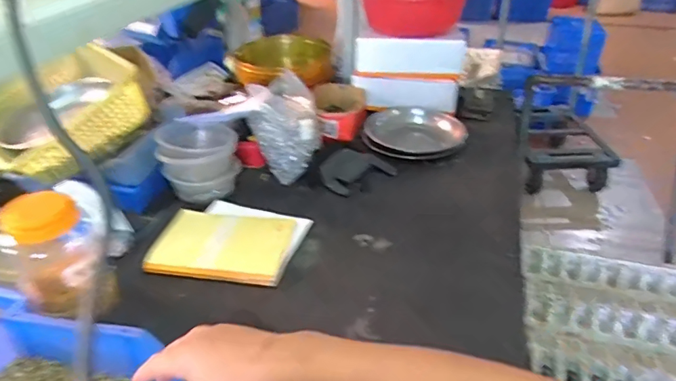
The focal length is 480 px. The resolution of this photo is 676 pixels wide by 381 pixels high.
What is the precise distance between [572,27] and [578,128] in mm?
672

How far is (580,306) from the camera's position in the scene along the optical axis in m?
1.068

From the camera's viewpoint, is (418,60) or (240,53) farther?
(240,53)

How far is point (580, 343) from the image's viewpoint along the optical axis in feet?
3.358

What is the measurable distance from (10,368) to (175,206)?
373mm

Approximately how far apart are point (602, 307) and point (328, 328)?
719 mm

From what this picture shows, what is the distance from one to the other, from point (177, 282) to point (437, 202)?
43.4cm

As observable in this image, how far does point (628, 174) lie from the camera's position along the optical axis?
1890mm

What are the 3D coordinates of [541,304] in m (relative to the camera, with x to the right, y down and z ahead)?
(0.458, 0.255, 1.085)

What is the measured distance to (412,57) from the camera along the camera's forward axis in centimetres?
108.3

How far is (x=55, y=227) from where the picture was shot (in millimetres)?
608

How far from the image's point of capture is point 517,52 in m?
2.492

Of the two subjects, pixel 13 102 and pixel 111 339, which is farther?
pixel 13 102

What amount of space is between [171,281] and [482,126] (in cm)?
73.6

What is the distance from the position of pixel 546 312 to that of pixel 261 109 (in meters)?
0.762

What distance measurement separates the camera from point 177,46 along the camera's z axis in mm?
1155

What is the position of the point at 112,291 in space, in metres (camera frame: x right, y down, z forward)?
(-0.316, 0.141, 0.676)

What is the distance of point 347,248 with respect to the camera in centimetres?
73.9

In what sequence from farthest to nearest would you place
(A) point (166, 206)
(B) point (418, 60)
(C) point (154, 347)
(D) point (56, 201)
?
(B) point (418, 60) → (A) point (166, 206) → (D) point (56, 201) → (C) point (154, 347)

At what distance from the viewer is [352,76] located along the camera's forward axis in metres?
1.118

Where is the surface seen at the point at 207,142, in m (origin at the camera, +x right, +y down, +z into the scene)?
(-0.239, -0.088, 0.885)

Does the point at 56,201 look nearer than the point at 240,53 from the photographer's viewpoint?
Yes

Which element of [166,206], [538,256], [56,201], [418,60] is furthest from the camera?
[538,256]
